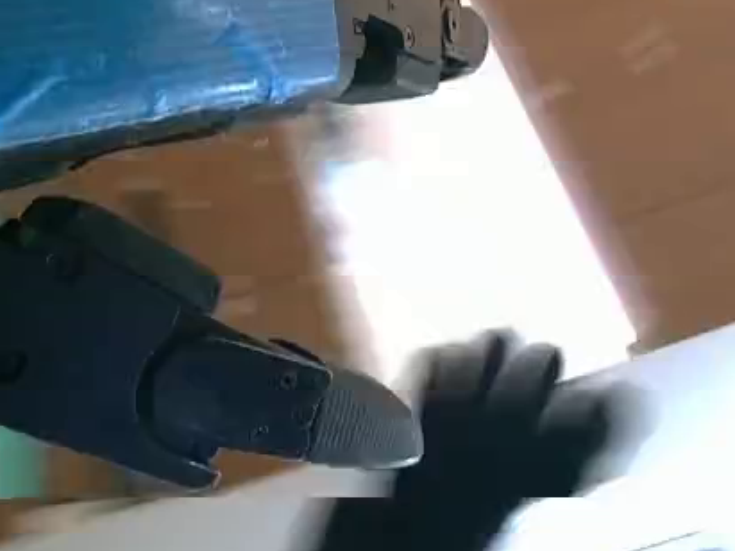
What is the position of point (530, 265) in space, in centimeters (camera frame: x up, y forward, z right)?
(2.8, 183.5, 42.2)

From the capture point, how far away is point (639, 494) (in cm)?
96.6

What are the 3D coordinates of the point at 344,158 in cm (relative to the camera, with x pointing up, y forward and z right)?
(35.2, 208.2, -7.0)

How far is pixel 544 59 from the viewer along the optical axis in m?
1.964

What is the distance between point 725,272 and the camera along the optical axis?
1.633 meters

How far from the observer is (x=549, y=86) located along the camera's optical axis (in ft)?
6.333

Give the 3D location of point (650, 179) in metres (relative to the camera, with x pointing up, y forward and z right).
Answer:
(0.242, 1.761, 0.710)

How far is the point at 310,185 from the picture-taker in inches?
81.34

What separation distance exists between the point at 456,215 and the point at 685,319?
63.2cm

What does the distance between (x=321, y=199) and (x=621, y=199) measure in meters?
0.822

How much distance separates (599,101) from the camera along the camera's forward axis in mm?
1874

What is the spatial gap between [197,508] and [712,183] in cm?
141.2

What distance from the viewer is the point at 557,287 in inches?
70.74

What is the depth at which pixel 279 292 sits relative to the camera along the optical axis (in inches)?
76.40

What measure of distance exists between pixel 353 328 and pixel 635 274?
715 mm

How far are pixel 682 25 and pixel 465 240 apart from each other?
84.7 centimetres

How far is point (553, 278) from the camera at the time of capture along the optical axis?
71.23 inches

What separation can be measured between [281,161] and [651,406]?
1429 mm
